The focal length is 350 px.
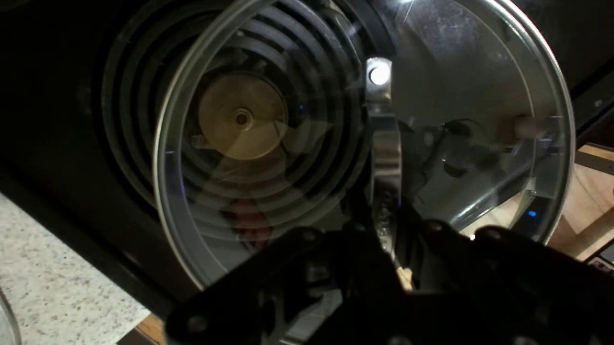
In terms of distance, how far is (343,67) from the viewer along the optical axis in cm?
24.2

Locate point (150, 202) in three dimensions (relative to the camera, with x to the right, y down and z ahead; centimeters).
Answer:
(-12.1, 2.2, 26.7)

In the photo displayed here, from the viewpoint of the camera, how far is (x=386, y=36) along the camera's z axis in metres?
0.24

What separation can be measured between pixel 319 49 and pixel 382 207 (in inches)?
5.20

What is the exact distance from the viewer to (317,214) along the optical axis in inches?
10.54

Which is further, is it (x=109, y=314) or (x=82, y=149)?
(x=109, y=314)

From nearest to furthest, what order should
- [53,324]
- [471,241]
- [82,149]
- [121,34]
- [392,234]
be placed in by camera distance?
[471,241] → [392,234] → [121,34] → [82,149] → [53,324]

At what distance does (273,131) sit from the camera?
9.97 inches

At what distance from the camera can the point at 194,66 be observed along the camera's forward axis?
7.57 inches

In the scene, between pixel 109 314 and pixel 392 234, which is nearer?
pixel 392 234

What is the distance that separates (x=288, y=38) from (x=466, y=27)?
0.414 feet

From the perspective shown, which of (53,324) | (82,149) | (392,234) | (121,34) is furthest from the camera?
(53,324)

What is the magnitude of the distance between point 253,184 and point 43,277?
0.25 meters

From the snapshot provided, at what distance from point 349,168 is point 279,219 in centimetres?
6.5

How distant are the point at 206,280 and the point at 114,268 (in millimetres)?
119

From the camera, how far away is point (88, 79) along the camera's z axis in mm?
246

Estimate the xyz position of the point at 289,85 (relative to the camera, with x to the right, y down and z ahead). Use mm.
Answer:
(-14, -62, 245)

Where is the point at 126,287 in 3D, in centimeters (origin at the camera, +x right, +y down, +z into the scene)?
(-14.9, 9.2, 28.6)

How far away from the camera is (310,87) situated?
246mm

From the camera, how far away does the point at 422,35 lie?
24.8 cm

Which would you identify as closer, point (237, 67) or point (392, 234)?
point (392, 234)

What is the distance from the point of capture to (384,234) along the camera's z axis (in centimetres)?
15.7

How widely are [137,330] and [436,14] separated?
414 millimetres
